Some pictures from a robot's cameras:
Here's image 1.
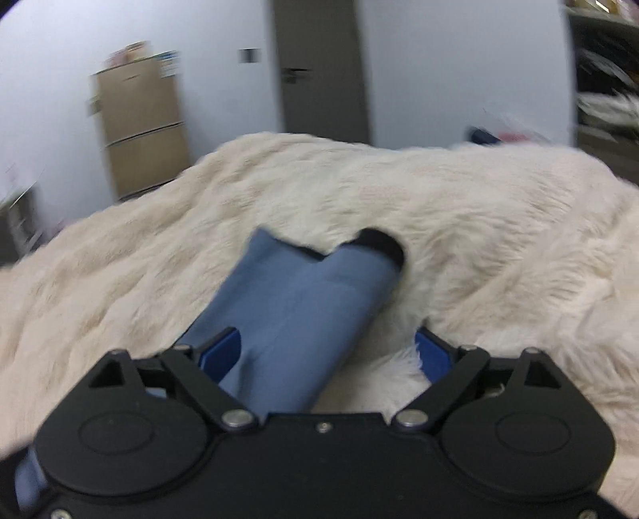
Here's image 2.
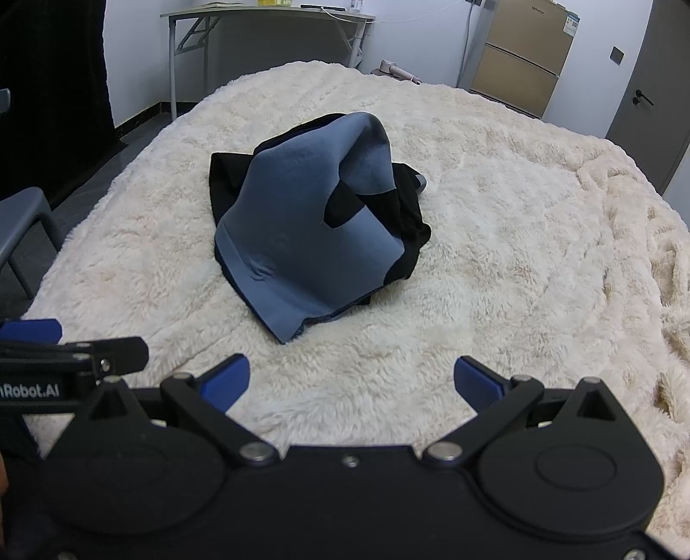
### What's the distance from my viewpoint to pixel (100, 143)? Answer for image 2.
Around 1.21 m.

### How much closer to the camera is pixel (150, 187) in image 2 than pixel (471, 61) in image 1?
1.04 m.

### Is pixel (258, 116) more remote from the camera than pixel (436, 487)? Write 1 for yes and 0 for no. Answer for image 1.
1

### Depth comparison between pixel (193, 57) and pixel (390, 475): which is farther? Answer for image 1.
Pixel (193, 57).

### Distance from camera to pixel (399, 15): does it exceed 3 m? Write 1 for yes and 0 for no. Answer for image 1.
0

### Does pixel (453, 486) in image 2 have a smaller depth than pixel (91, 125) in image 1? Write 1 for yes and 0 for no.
1

